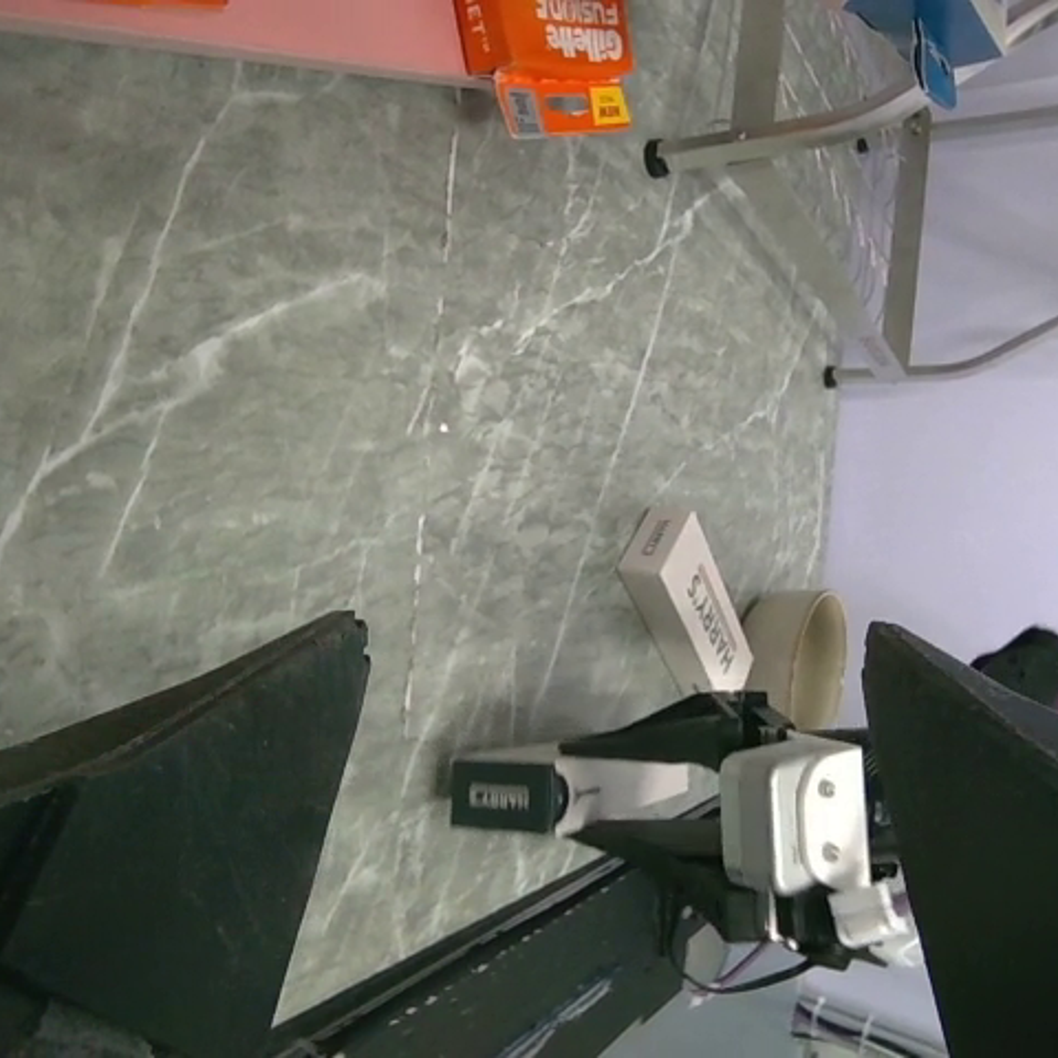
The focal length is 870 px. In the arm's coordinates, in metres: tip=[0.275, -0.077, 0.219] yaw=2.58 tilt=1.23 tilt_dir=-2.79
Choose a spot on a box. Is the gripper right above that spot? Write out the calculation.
Box: pixel (666, 567)
Spot straight below the gripper: (21, 570)
Offset right in the picture ≈ 0.346 m
Offset up in the picture ≈ -0.020 m
Picture right, in the arm's axes = (cos(yaw), sin(yaw)) = (cos(2.58), sin(2.58)) = (-0.846, 0.533)
Picture up, in the arm's axes = (-sin(yaw), cos(yaw)) = (-0.533, -0.846)
Move = offset right · picture right + offset up · picture up = 0.346 · (-0.846, 0.533) + (-0.020) · (-0.533, -0.846) = (-0.282, 0.201) m
Target = tip + move = (0.275, -0.077) + (-0.282, 0.201) = (-0.007, 0.124) m
Distance to move = √((-0.282)² + 0.201²) = 0.346 m
Lined up (within 0.02 m)? 0.346 ≥ 0.02, so no
